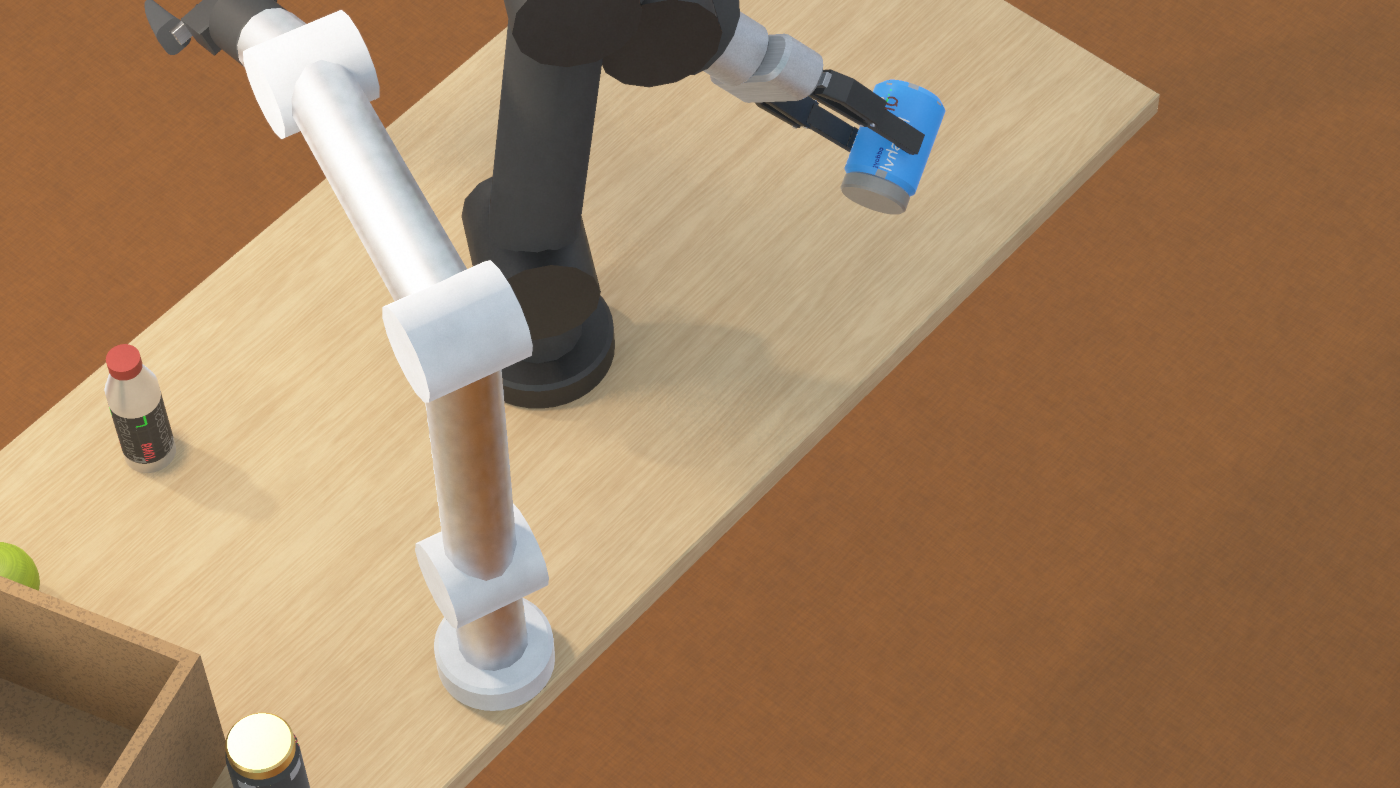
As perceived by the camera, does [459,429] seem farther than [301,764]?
No

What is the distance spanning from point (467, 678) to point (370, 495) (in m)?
0.236

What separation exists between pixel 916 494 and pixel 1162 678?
386mm

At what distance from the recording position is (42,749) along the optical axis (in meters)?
2.730

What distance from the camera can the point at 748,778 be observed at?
3734 millimetres

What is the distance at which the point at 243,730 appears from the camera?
2.587 metres

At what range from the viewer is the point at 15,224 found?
13.915ft

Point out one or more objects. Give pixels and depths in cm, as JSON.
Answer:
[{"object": "jar", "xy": [264, 754], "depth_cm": 257.3}]

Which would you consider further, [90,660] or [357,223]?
[90,660]

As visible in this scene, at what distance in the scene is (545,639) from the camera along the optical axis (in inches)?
108.02

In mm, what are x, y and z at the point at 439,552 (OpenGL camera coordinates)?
(-212, -129, -2608)

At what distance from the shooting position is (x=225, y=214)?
4242 mm

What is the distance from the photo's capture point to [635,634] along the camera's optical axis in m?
3.851

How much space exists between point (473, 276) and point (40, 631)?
0.572 metres

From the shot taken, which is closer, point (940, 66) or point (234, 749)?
point (234, 749)

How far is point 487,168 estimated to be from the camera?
3.093 m

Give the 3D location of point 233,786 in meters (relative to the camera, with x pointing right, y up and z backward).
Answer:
(-0.380, -0.319, -2.612)

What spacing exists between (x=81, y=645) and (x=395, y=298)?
1.562ft
